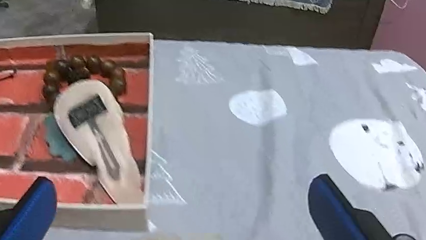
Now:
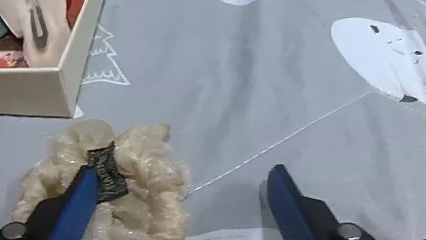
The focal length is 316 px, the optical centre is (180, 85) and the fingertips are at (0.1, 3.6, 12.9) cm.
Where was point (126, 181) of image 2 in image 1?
out of view
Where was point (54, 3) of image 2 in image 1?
[119, 138]
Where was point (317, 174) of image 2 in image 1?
out of view
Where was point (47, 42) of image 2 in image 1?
[120, 173]
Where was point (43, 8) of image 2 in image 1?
[110, 143]
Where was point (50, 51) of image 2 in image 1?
[124, 181]
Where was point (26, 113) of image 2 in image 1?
[111, 228]
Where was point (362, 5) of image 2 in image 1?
[356, 106]
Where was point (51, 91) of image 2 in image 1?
[137, 217]
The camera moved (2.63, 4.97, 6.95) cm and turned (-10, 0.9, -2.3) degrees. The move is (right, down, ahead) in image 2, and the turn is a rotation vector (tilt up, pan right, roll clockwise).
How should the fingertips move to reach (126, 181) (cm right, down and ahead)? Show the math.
Same point in image 1: out of view, so can't triangulate
Depth ≈ 11.8 cm
Right of the camera = (x − centre x) × depth / focal length = (126 − 180) × 11.8 / 316 = -2.0 cm
Down from the camera = (y − centre y) × depth / focal length = (181 − 85) × 11.8 / 316 = 3.6 cm
Offset = (right, down, depth) − fingertips = (-2.0, 3.6, 11.8) − (0.1, 3.6, 12.9) = (-2.1, 0.0, -1.1) cm
If I closed now, would that point be between the fingertips? maybe
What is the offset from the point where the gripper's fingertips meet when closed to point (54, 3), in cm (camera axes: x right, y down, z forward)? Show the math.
Same point in image 1: (119, 138)
Lens distortion: too large to triangulate
Depth ≈ 18.8 cm
Right of the camera ≈ -8.1 cm
Down from the camera ≈ -5.3 cm
Offset = (right, down, depth) − fingertips = (-8.1, -5.3, 18.8) − (0.1, 3.6, 12.9) = (-8.2, -8.9, 5.9) cm
If I closed now, would that point be between the fingertips? no
